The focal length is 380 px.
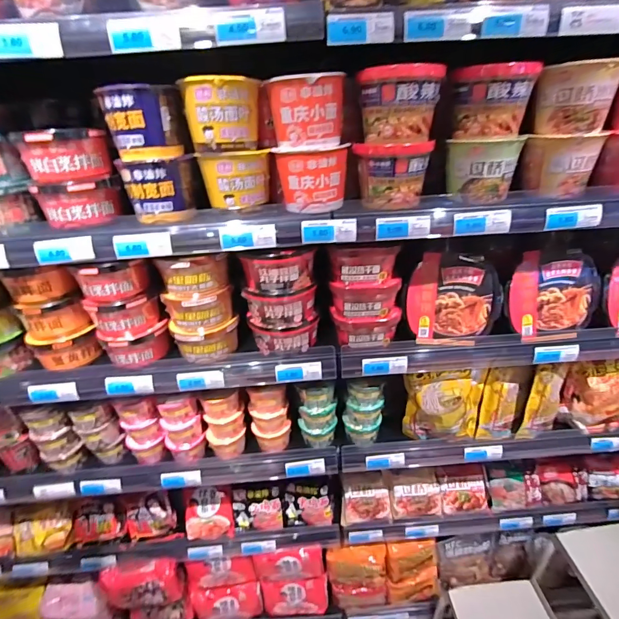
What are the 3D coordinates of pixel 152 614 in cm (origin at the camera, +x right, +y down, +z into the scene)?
(-49.8, 96.7, 121.6)

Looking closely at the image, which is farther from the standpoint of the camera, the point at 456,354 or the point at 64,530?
the point at 64,530

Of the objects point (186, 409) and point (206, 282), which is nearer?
point (206, 282)

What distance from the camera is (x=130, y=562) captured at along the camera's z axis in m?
1.118

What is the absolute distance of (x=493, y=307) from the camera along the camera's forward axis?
2.706 ft

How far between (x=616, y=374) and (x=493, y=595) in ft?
2.415

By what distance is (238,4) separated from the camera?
0.560m

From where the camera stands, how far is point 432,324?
837 mm

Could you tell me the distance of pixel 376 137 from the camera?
0.644 metres

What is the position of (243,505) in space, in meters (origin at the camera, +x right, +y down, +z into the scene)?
(-0.191, 0.570, 1.115)

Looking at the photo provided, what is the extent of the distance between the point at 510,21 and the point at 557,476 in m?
1.175

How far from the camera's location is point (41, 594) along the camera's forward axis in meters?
1.224

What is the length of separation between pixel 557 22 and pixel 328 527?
4.058 feet

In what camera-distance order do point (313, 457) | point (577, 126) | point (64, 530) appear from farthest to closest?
point (64, 530) > point (313, 457) > point (577, 126)

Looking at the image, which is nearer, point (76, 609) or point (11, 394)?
point (11, 394)

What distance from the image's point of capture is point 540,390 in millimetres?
919

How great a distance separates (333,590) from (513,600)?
1.743ft

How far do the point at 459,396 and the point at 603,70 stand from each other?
0.663m

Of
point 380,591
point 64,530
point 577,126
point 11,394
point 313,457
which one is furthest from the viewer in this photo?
point 380,591

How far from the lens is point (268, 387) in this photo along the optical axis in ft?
2.978

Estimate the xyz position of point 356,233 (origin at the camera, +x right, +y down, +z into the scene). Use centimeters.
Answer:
(8.4, -13.6, 68.9)

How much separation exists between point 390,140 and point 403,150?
0.151ft

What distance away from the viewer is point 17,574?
3.678ft
